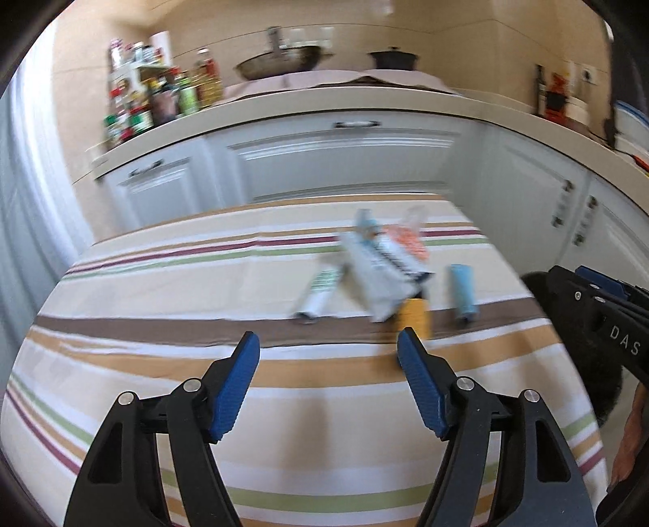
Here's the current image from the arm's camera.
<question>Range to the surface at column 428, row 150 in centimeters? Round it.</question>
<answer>62</answer>
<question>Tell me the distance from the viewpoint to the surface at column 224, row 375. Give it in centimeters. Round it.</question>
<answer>8</answer>
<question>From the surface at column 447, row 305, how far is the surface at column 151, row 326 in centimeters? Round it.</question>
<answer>28</answer>
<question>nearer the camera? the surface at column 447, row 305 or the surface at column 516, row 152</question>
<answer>surface at column 447, row 305</answer>
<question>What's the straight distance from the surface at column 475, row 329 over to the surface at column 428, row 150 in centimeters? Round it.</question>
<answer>62</answer>
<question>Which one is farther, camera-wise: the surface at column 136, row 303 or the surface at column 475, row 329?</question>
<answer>surface at column 136, row 303</answer>
